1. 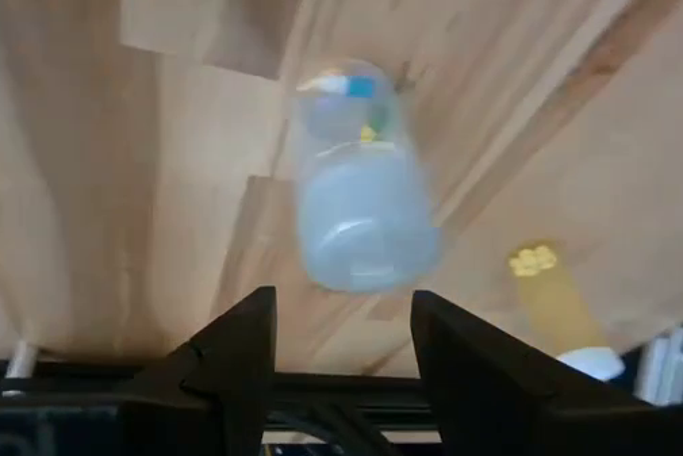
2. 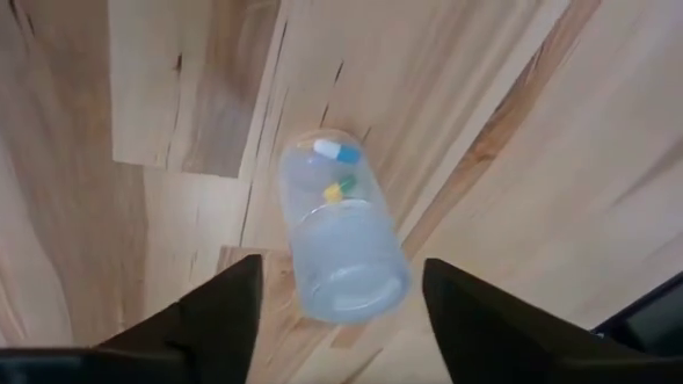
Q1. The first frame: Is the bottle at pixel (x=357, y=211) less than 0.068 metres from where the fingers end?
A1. yes

